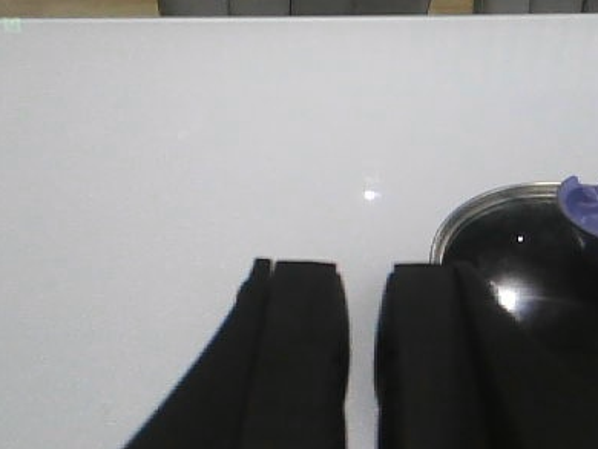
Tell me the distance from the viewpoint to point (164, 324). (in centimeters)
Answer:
47.4
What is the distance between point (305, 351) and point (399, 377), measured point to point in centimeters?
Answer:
1.2
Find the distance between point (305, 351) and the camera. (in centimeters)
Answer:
9.4
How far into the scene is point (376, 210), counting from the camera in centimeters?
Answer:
55.6
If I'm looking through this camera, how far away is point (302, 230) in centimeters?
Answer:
54.0
